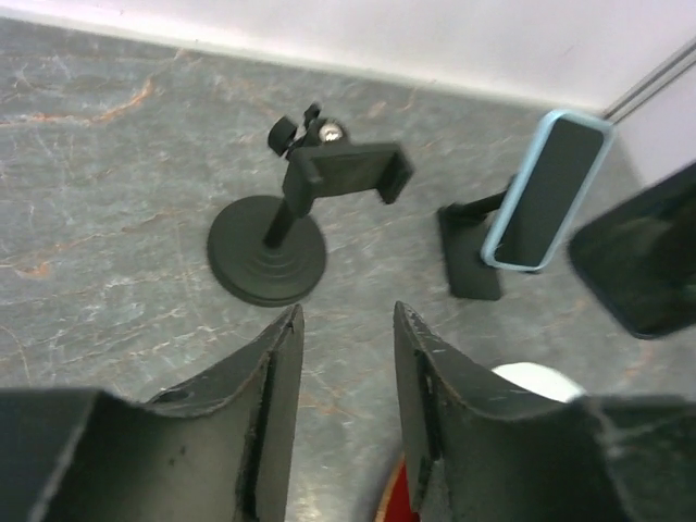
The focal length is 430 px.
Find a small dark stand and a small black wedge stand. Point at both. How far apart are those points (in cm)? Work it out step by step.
Small dark stand: pixel (266, 247), depth ≈ 38.8 cm
Small black wedge stand: pixel (472, 280), depth ≈ 47.9 cm
Offset across the image ≈ 21.5 cm
Depth offset = 47.9 − 38.8 = 9.1 cm
Distance = √(offset across the image² + depth offset²) = √(21.5² + 9.1²) = 23.3 cm
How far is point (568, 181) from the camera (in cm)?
39.2
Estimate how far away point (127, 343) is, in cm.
33.0
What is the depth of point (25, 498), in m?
0.030
